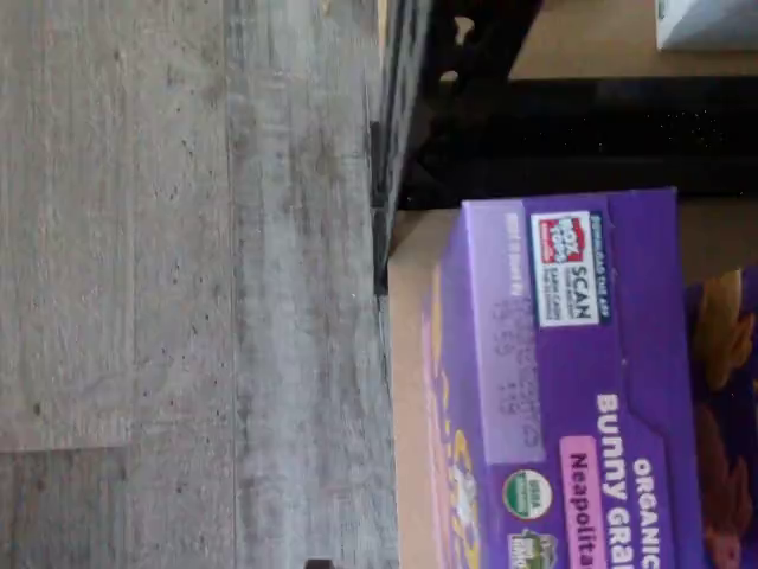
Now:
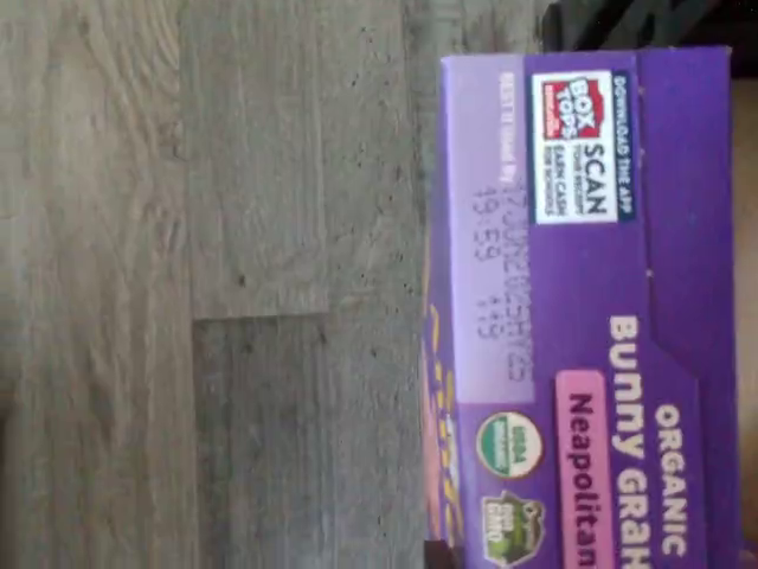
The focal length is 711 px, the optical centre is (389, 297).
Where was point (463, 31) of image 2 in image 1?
[290, 145]
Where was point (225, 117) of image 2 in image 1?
[31, 233]
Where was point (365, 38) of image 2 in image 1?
[186, 151]
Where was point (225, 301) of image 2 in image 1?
[17, 432]
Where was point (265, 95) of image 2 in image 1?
[76, 209]
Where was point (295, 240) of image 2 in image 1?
[99, 363]
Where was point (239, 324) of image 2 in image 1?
[31, 457]
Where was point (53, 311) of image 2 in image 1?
out of view
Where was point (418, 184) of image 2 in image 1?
[238, 302]
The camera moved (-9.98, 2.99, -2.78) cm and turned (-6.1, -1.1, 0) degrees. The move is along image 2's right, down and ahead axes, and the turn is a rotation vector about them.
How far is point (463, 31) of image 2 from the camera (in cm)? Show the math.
Same point in image 1: (290, 145)
Lens distortion: small
Corrected for the turn = (290, 145) rotated by (6.1, 1.1, 0) degrees = (301, 64)
Disparity in x = 301 - 463 = -162 px
Pixels from centre = 301 - 389 = -88 px
Depth = (focal length * move right - pixels from centre * move ahead) / disparity = (711 * (-9.98) - (-88) * (-2.78)) / (-162) = (-7095.78 - 244.64) / (-162) = -7340.42 / (-162) = 45.3 cm
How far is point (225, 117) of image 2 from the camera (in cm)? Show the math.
Same point in image 1: (31, 233)
Lens distortion: small
Corrected for the turn = (31, 233) rotated by (6.1, 1.1, 0) degrees = (43, 157)
Disparity in x = 43 - 225 = -182 px
Pixels from centre = 43 - 389 = -346 px
Depth = (focal length * move right - pixels from centre * move ahead) / disparity = (711 * (-9.98) - (-346) * (-2.78)) / (-182) = (-7095.78 - 961.88) / (-182) = -8057.66 / (-182) = 44.3 cm
